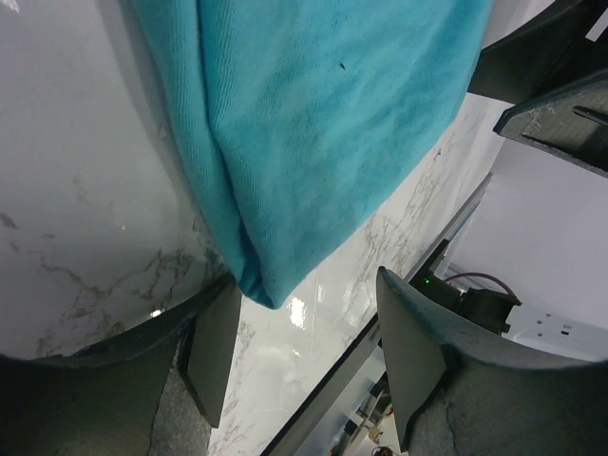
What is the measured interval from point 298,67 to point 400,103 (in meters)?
0.06

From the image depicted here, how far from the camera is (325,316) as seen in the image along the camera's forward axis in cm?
29.1

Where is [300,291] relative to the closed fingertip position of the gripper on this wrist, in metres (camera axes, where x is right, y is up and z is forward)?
(-0.004, -0.018, 0.071)

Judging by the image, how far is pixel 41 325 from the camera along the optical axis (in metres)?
0.09

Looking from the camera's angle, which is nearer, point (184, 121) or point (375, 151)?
point (184, 121)

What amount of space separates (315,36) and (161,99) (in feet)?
0.14

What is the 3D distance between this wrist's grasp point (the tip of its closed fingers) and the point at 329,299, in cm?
13.0

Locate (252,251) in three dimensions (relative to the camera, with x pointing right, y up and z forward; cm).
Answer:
(-1.9, -0.7, 12.1)

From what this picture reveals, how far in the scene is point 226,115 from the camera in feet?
0.29

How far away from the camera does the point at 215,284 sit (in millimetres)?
122

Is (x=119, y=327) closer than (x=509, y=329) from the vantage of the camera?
Yes

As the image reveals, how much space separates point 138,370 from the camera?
62mm

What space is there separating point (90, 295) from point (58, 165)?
0.04 meters

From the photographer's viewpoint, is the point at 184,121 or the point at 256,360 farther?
the point at 256,360

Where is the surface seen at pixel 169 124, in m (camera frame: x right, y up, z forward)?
(-0.034, 0.026, 0.091)

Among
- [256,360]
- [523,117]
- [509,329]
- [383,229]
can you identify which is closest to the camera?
[523,117]

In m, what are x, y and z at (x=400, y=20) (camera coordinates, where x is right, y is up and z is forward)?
(0.030, 0.069, 0.122)

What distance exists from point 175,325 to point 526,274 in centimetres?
88.1

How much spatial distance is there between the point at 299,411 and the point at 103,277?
365 mm

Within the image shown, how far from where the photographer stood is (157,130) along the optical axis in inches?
3.50

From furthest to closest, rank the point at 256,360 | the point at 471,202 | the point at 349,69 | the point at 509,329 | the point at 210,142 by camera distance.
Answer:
the point at 471,202, the point at 509,329, the point at 256,360, the point at 349,69, the point at 210,142

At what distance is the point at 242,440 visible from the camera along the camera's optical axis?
0.926 feet

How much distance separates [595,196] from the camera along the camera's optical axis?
636 mm

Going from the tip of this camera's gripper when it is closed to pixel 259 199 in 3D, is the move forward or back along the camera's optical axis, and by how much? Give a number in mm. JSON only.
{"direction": "back", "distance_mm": 42}

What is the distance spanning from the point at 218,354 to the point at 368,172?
0.284 ft

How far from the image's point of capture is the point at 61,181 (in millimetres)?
77

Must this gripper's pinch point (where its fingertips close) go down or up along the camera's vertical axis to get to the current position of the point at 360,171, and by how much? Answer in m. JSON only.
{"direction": "up", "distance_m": 0.041}
